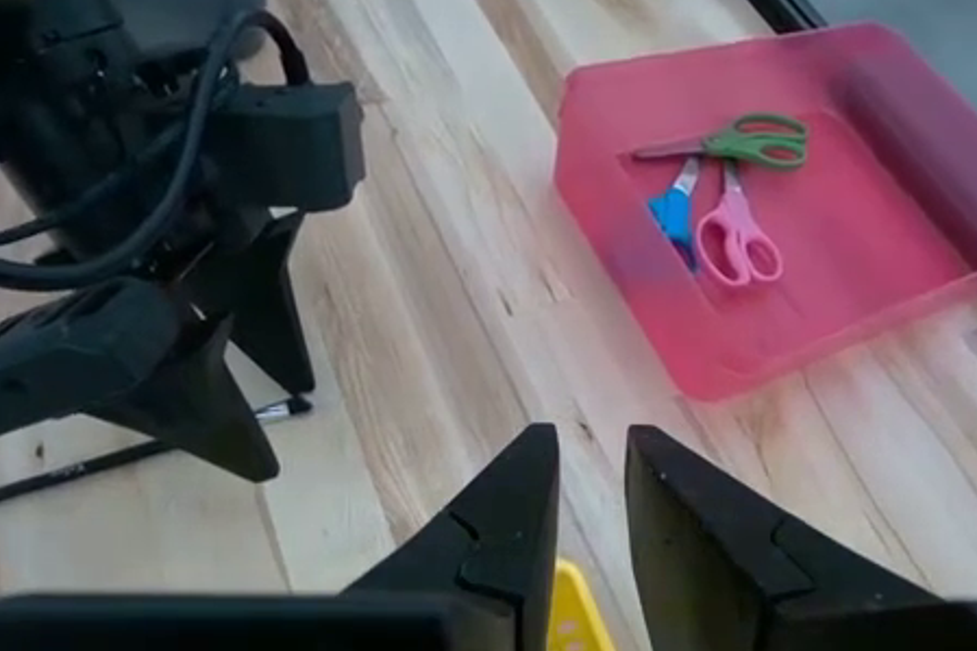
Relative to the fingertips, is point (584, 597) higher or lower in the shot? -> lower
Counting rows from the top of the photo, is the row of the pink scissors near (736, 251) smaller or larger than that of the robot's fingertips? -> smaller
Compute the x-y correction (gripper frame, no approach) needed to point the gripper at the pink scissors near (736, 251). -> 110 mm right / 44 mm down
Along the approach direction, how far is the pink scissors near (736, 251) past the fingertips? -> 303 mm
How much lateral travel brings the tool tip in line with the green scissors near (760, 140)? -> 141 mm right
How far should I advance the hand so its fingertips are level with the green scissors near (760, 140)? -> 380 mm
